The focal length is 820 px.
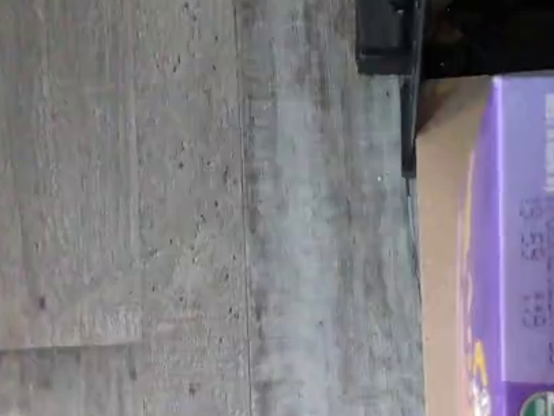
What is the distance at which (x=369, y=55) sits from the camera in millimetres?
410

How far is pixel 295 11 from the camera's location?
0.45 m

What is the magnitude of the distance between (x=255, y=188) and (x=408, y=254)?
8.8 centimetres

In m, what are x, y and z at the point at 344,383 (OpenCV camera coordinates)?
(0.035, 0.091, 0.419)

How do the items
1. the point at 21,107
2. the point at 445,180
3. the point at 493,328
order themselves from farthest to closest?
1. the point at 21,107
2. the point at 445,180
3. the point at 493,328

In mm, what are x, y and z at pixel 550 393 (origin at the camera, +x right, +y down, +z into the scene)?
(50, 34, 146)

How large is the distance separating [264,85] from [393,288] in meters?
0.13

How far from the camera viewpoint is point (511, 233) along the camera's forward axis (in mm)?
150

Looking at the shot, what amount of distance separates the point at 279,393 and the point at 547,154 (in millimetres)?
296

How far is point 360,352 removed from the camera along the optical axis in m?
0.42

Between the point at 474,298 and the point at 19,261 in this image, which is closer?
the point at 474,298

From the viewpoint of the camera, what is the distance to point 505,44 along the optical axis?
1.050 ft

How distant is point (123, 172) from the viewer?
44.7 centimetres

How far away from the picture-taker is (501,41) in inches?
12.49

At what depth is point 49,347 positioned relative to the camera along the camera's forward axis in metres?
0.44

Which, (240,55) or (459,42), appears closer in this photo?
(459,42)

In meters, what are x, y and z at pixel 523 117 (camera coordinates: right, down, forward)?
(0.046, -0.017, 0.152)

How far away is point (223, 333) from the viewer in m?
0.43

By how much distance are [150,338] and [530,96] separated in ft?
1.04

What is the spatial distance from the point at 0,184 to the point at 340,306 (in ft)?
0.64

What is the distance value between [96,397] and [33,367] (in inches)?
1.48

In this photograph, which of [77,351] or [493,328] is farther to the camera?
[77,351]

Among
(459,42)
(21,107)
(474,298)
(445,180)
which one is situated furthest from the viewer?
(21,107)
